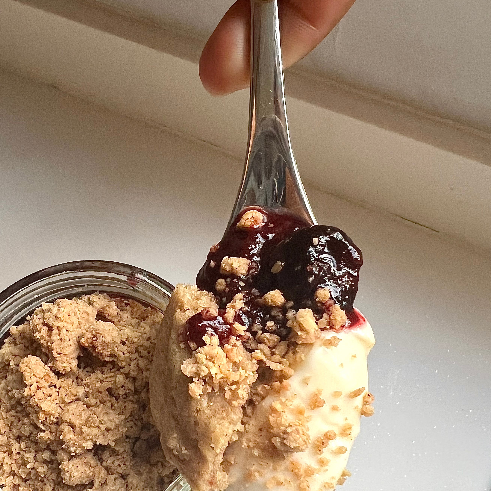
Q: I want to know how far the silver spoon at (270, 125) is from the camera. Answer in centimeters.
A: The depth is 27.0 centimeters.
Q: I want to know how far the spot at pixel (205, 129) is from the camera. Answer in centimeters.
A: The depth is 34.5 centimeters.
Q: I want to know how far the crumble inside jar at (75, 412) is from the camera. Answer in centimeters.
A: The depth is 25.1 centimeters.
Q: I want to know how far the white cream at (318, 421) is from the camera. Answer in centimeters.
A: The depth is 23.0 centimeters.
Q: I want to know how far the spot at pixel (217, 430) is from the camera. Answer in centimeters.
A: The depth is 22.5 centimeters.
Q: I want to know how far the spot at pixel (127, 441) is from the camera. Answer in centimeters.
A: The depth is 25.6 centimeters.
